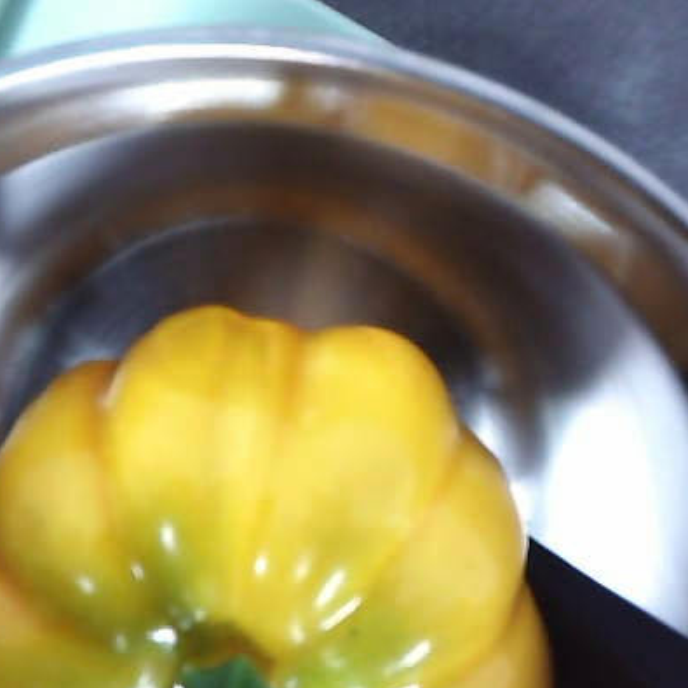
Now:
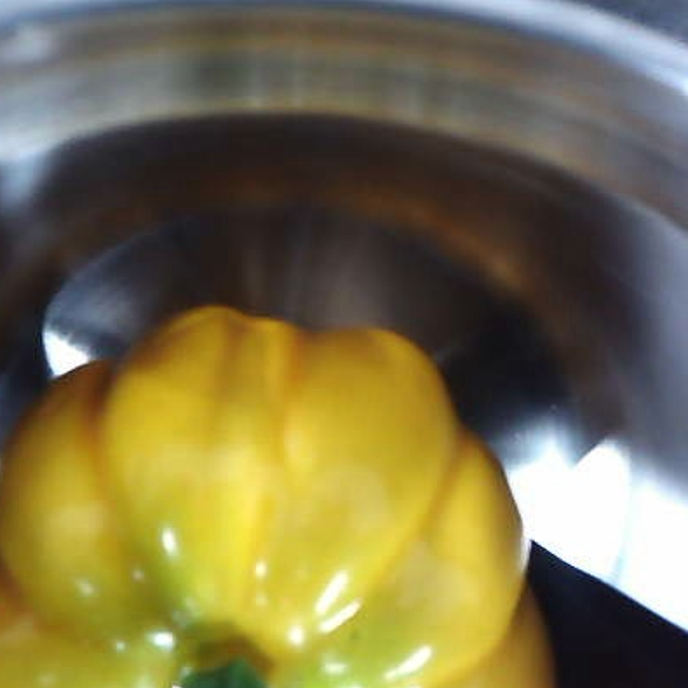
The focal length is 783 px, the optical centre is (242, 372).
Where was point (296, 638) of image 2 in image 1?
moved
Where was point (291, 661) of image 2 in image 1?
moved
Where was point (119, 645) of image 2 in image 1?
moved
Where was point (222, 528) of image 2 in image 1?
moved
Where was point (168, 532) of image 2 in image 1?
moved
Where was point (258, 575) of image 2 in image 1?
moved
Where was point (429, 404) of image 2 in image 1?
moved
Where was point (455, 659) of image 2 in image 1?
moved
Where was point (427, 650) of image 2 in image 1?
moved
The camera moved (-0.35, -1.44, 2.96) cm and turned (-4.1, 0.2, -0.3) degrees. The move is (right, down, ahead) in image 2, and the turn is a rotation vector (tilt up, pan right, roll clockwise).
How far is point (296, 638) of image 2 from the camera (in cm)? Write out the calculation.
Match in image 1: it moved, so can't triangulate
Estimated depth ≈ 8.1 cm
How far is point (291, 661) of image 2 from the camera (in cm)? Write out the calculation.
Match in image 1: it moved, so can't triangulate
Estimated depth ≈ 8.2 cm
